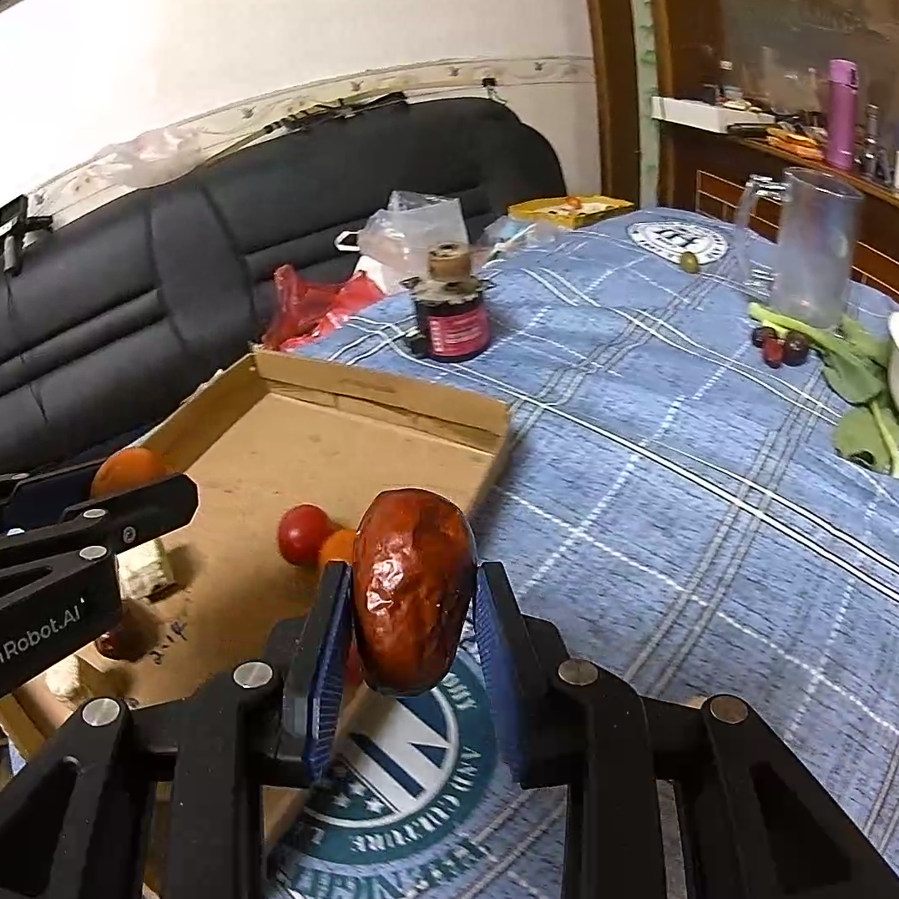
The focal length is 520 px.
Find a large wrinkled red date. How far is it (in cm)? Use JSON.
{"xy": [412, 546], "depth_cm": 10.6}
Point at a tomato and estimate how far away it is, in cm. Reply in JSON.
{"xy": [305, 527], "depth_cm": 25.2}
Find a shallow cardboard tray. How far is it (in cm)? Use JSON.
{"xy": [278, 432], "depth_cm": 35.2}
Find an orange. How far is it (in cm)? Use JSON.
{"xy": [134, 467], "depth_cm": 16.0}
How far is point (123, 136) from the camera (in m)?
0.965
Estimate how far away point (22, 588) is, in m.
0.079
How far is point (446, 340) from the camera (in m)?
0.390
